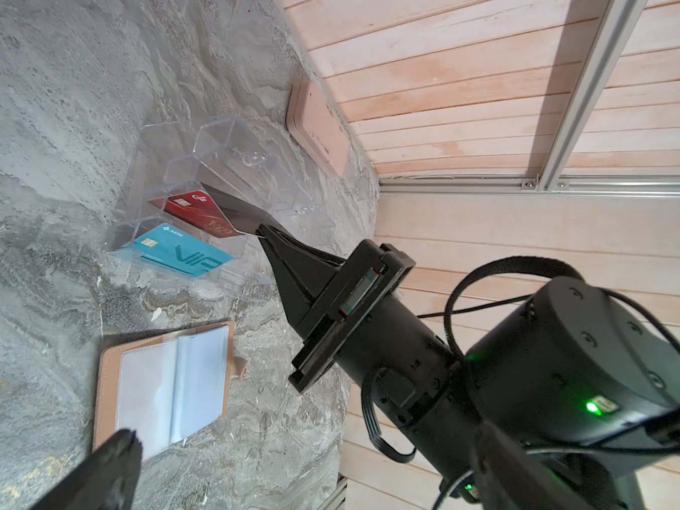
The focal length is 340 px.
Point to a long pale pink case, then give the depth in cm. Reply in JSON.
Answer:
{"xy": [316, 129], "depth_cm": 47.3}

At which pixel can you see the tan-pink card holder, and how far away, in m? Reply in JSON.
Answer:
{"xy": [165, 388], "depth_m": 0.291}

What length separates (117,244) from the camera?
0.813 feet

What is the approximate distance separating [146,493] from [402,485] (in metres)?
0.684

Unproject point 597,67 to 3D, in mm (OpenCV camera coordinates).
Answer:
(328, -227, 469)

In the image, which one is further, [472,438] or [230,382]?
[230,382]

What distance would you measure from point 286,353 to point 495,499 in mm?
446

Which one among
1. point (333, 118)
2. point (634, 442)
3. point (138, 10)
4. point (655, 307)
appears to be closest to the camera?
point (634, 442)

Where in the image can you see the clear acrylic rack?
(206, 169)

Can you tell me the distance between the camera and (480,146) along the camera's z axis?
74.6 centimetres

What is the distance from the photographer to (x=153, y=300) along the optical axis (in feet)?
0.933

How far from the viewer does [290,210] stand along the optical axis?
0.482 m

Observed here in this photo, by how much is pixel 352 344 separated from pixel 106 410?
0.204 meters

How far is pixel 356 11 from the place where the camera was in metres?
0.457

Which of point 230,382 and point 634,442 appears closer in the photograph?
point 634,442

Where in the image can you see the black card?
(233, 206)

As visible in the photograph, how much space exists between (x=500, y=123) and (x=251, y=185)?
0.519 meters

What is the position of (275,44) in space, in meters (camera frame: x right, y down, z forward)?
(-0.083, -0.247, 0.411)

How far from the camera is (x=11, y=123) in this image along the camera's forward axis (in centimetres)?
18.0

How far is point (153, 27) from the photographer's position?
0.258m

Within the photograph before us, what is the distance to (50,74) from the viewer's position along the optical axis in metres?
0.195
